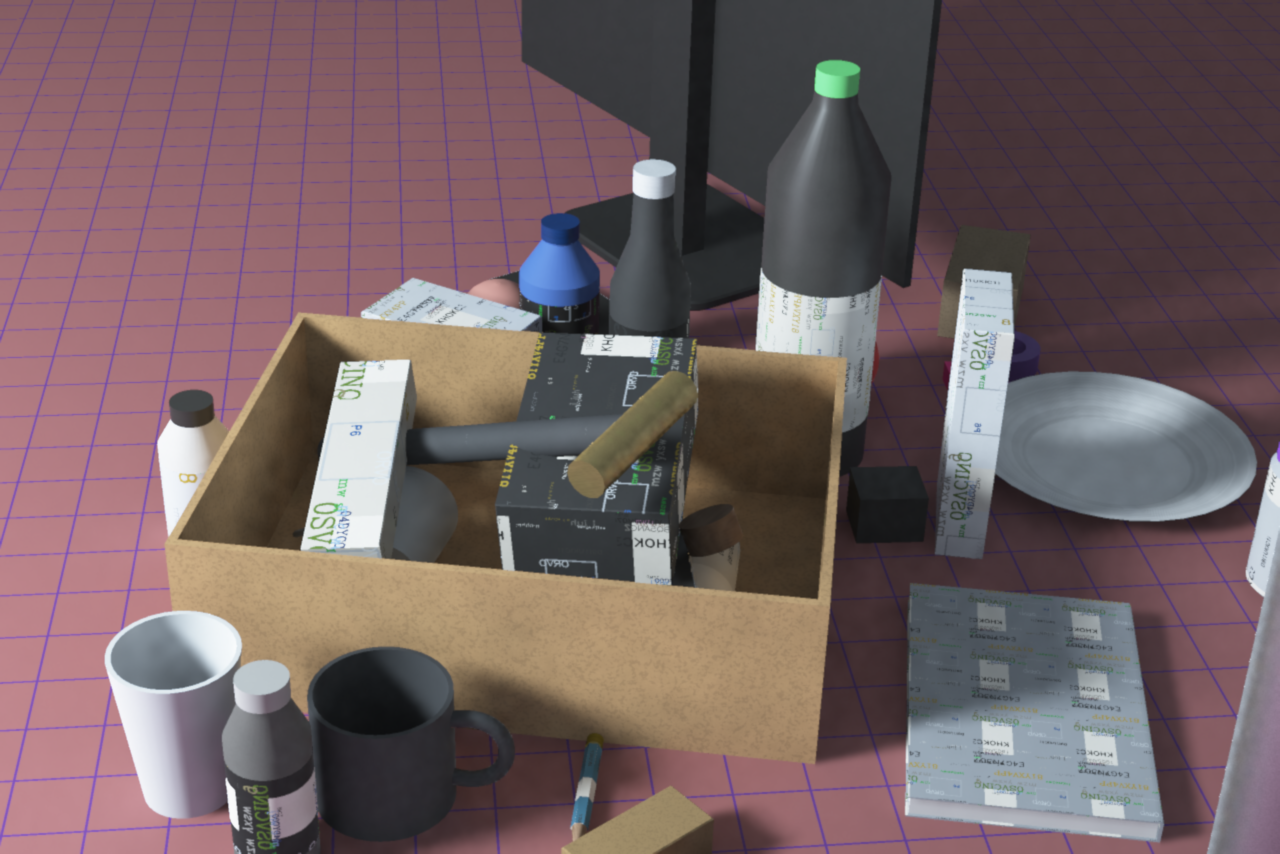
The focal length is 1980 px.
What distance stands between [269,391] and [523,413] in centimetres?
19.2

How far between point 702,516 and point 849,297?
0.750ft

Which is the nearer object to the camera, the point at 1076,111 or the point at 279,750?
the point at 279,750

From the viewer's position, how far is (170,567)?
1199 mm

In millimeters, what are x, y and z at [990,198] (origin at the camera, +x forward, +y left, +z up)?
(1937, -343, 224)

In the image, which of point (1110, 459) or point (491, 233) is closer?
point (1110, 459)

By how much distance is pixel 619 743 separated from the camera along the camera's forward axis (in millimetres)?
1227

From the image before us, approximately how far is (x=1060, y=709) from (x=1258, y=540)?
226 millimetres

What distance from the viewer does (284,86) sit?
213.6cm

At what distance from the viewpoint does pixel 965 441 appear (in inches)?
53.58

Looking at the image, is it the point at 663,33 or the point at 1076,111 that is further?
the point at 1076,111

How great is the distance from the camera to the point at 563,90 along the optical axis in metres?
2.148

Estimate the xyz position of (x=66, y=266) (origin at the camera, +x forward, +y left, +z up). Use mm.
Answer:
(1760, 510, 143)

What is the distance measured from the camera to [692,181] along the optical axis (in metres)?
1.756

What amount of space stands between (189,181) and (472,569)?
879mm

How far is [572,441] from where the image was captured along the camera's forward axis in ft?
4.077

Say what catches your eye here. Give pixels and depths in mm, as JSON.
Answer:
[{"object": "box", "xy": [974, 412], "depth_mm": 1348}, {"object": "pencil", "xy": [587, 785], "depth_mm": 1180}]

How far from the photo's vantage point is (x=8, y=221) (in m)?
1.835
